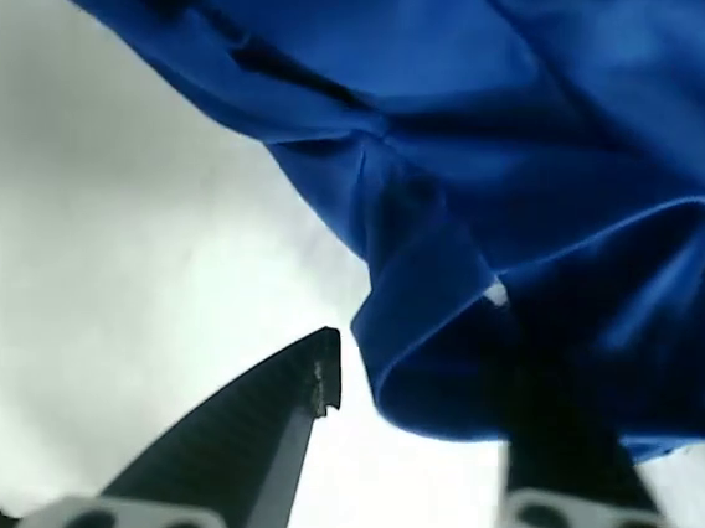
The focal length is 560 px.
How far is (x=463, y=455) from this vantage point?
20.4cm

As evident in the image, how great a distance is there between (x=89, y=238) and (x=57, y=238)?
0.010 m

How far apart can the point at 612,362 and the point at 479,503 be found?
0.104m

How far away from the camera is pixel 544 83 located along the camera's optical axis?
12.7 cm

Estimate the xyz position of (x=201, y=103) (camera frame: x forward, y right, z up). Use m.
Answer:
(0.135, -0.036, 0.038)

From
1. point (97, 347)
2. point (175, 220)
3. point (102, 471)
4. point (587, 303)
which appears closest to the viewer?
point (587, 303)

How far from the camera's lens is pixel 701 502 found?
202 millimetres

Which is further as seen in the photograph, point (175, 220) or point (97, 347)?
point (97, 347)

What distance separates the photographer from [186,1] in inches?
4.94

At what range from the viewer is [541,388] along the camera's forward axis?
110 millimetres

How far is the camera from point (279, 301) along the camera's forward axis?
0.178 metres

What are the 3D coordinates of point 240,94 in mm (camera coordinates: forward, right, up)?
(132, -26, 39)

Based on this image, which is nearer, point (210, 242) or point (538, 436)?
point (538, 436)

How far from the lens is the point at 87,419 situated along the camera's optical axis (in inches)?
8.53

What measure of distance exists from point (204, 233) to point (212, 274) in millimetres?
14

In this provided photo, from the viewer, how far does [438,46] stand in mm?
123

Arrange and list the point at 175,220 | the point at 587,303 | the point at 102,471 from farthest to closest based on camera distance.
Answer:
1. the point at 102,471
2. the point at 175,220
3. the point at 587,303

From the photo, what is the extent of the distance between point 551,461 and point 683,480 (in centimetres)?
14.7

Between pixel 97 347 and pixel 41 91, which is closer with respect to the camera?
pixel 41 91

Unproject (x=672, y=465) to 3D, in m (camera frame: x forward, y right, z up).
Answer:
(0.194, 0.113, -0.071)

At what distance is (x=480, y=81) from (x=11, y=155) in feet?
0.428

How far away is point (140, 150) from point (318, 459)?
0.129 m

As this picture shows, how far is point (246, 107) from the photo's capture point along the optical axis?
13.3cm
